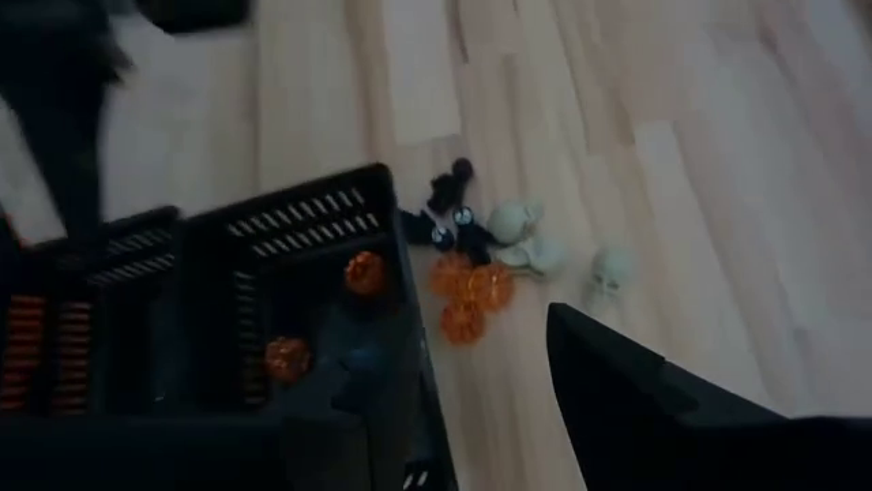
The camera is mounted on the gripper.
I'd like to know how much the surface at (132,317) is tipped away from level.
About 1 deg.

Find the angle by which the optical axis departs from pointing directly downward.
About 21 deg.

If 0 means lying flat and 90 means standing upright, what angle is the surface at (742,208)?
About 0 deg.

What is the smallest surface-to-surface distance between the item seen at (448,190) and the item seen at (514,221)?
About 0.9 in.

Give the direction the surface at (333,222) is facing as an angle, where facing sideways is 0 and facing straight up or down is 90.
About 14 deg.

